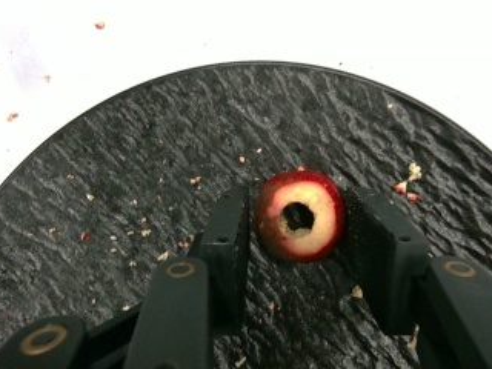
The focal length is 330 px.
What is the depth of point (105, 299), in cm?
11.5
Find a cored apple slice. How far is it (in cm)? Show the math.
Position in the image: (297, 216)
Endpoints: (299, 169), (299, 262)
Apparent size = 262 - 169 = 93 px
Actual size: about 2.4 cm
Depth = focal length * actual size / apparent size = 330 * 2.4 / 93 = 8.5 cm
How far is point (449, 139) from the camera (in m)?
0.11
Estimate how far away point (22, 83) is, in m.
0.14
